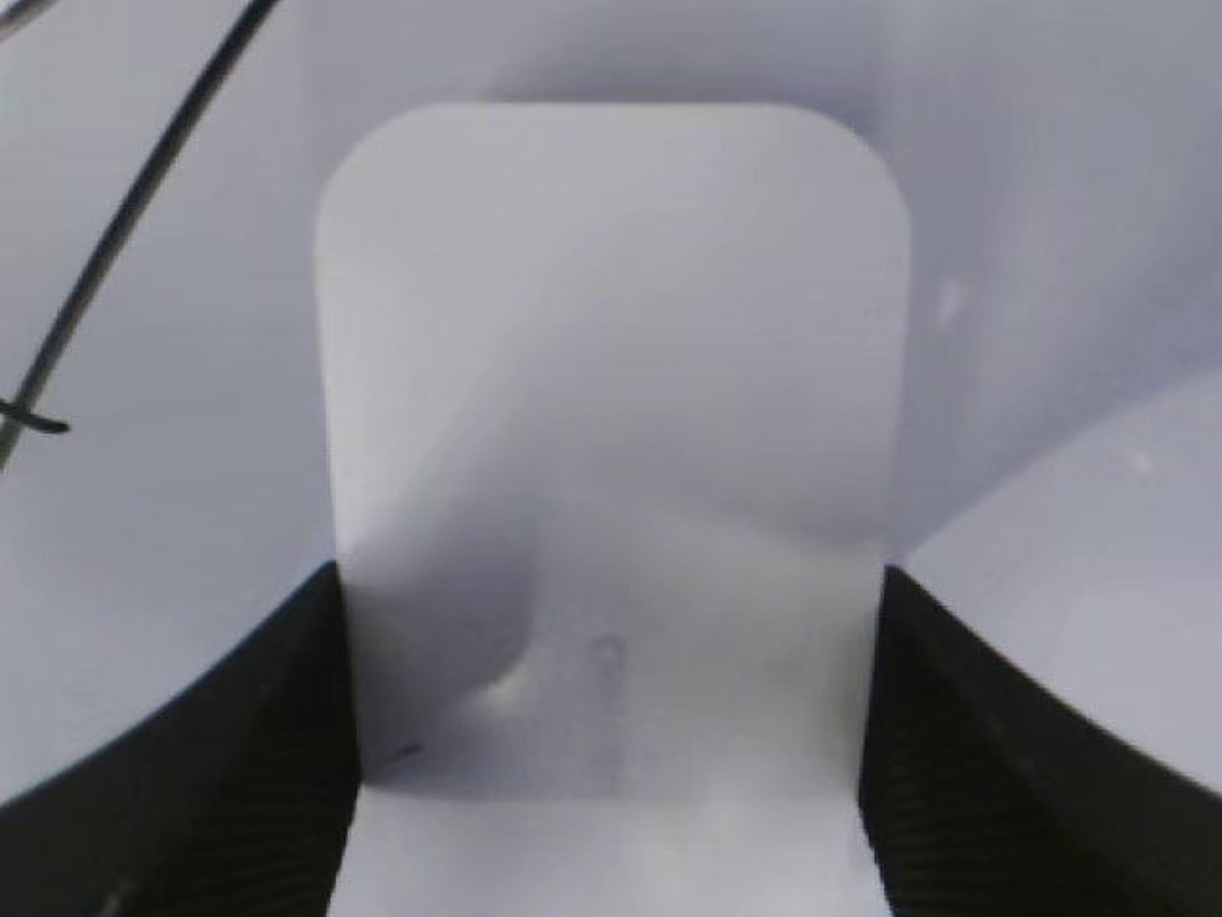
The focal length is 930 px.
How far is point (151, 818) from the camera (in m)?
0.07
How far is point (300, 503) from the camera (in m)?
0.14
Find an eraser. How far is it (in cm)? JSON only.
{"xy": [611, 440], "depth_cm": 10.2}
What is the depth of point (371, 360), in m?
0.10
